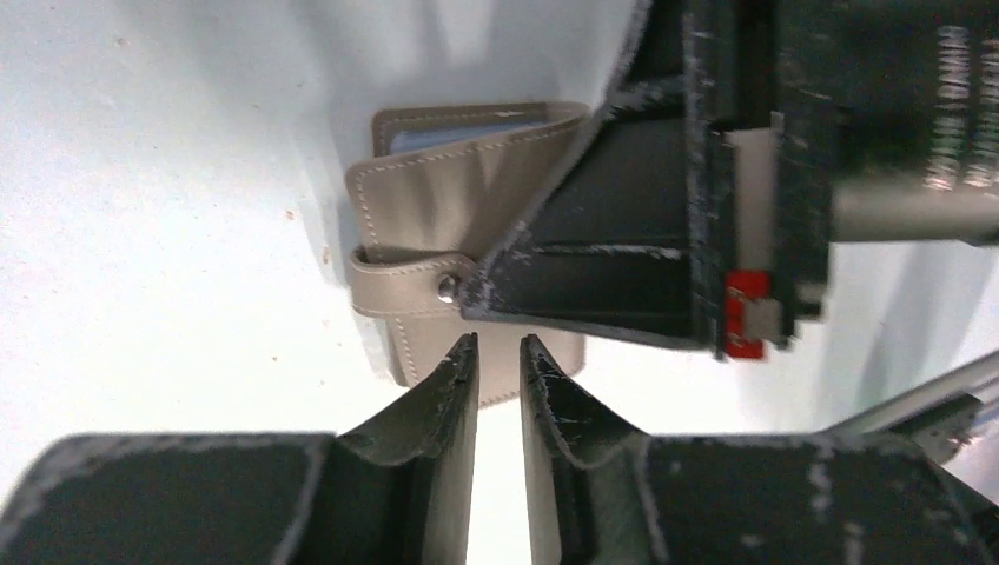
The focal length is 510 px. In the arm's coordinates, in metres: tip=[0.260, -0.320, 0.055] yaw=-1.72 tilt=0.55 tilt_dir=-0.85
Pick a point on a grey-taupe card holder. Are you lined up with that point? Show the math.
Grey-taupe card holder: pixel (449, 181)
Where the gripper would land: (475, 316)
Offset right in the image ≈ -0.003 m
Offset up in the image ≈ 0.042 m
Image right, in the arm's axes = (cos(yaw), sin(yaw)) = (cos(-1.72), sin(-1.72)) = (-0.149, -0.989)
Image up, in the arm's axes = (-sin(yaw), cos(yaw)) = (0.989, -0.149)
Move = offset right × image right + offset up × image up = -0.003 × (-0.149, -0.989) + 0.042 × (0.989, -0.149) = (0.042, -0.003) m
Goal = tip + move = (0.260, -0.320) + (0.042, -0.003) = (0.302, -0.323) m
Length of the move = √(0.042² + (-0.003)²) = 0.042 m
Lined up (within 0.02 m)? 0.042 ≥ 0.02, so no
